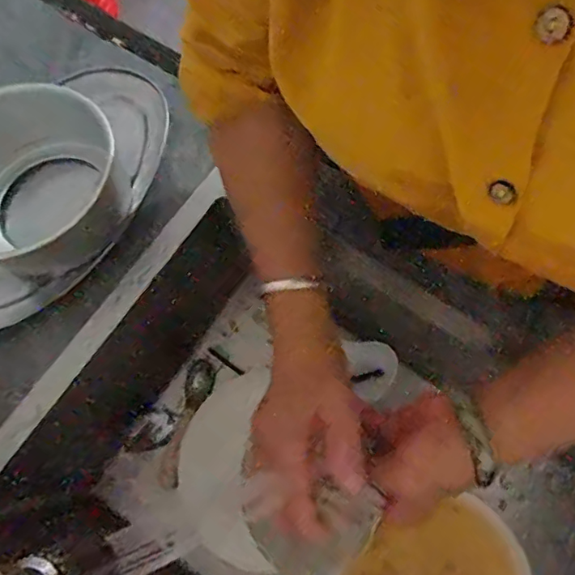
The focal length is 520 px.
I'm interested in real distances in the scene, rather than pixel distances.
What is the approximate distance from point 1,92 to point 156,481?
42.4 centimetres

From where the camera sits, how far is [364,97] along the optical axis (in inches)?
10.65

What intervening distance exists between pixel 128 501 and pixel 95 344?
0.222m

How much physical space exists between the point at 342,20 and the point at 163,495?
21.27 inches

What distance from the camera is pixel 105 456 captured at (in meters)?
0.594

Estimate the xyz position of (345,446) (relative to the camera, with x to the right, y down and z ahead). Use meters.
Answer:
(0.041, 0.110, 0.369)

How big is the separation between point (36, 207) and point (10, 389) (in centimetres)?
17.2

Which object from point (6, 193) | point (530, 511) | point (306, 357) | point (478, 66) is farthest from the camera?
point (530, 511)

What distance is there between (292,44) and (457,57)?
0.085 m

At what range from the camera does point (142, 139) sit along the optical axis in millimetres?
518

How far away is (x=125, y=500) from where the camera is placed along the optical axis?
1.956 ft

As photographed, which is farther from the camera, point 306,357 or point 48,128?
point 48,128

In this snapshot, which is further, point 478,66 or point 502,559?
point 502,559

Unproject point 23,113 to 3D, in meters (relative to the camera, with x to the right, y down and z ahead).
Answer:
(-0.238, -0.159, 0.484)

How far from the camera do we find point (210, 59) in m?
0.334

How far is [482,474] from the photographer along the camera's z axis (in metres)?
0.351

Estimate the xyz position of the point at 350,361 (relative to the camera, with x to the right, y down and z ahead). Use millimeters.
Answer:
(46, 53, 375)

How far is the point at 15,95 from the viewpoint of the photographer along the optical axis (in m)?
0.470

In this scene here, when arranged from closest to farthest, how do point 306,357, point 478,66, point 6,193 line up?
point 478,66 → point 306,357 → point 6,193

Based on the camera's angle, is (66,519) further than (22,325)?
Yes

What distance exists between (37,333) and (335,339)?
268 mm

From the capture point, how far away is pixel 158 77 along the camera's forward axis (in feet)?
1.788

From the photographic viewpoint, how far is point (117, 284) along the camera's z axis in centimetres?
48.4
